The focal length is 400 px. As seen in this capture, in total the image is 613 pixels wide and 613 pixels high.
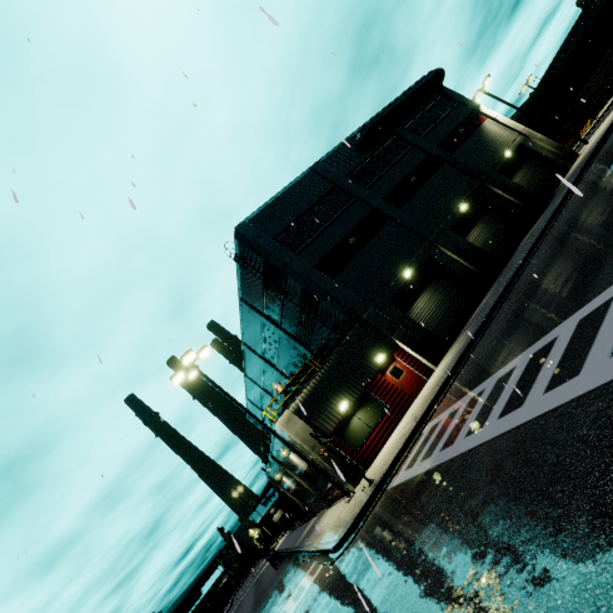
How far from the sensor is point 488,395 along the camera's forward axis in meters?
9.41

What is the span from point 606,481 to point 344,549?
10461 millimetres

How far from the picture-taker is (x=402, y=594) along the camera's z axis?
5.91 metres

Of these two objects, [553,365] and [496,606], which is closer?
[496,606]

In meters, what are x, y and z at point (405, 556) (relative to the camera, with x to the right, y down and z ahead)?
(1.80, 4.52, 6.94)

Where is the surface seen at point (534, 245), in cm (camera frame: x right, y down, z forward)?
(1129, -294, 2028)

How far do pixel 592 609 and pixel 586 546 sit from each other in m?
0.60

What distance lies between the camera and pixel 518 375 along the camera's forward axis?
8358mm

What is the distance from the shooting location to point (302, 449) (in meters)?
19.5

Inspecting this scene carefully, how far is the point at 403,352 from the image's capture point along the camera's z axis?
22532mm

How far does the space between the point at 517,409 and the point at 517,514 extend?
2811 millimetres

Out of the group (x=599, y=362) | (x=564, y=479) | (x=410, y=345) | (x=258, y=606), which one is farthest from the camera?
(x=258, y=606)

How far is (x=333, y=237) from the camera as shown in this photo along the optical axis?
26611 mm

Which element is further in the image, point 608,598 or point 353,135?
point 353,135

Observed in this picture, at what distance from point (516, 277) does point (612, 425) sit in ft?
54.0

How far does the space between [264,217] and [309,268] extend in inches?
201

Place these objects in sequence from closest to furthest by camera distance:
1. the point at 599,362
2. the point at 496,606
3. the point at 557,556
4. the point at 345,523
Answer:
the point at 557,556 → the point at 496,606 → the point at 599,362 → the point at 345,523

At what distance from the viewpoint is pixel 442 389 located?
15.5 meters

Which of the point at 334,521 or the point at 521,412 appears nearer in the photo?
the point at 521,412

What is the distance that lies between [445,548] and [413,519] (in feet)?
8.20

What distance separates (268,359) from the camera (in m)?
38.5

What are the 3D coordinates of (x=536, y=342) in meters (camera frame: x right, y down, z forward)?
(5.09, 0.81, 8.92)

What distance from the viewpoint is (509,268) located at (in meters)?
22.9
